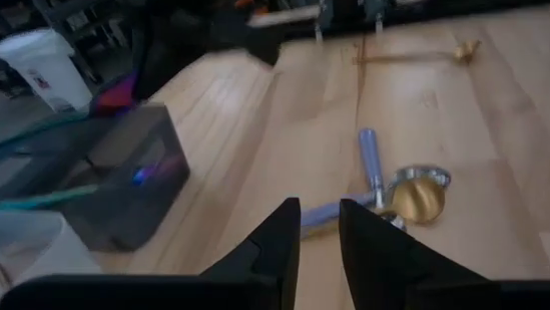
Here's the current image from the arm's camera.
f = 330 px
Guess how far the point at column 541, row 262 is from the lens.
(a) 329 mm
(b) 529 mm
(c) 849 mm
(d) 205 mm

d

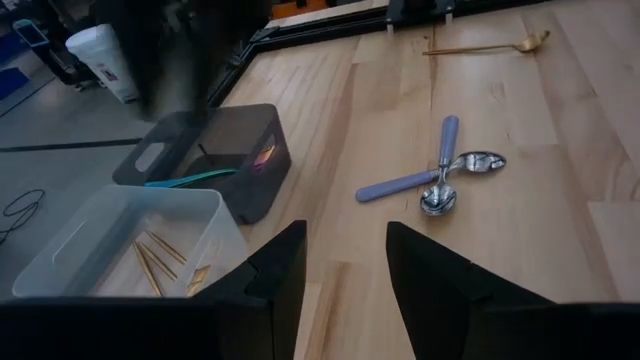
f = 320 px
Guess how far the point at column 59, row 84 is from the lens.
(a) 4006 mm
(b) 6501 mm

a

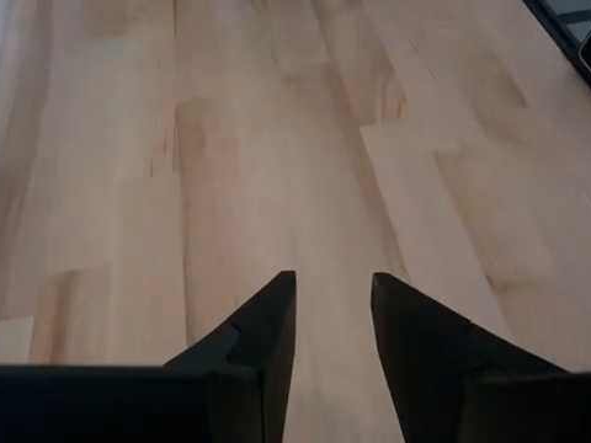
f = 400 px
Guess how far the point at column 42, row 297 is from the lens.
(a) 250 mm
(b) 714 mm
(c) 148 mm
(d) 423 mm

a

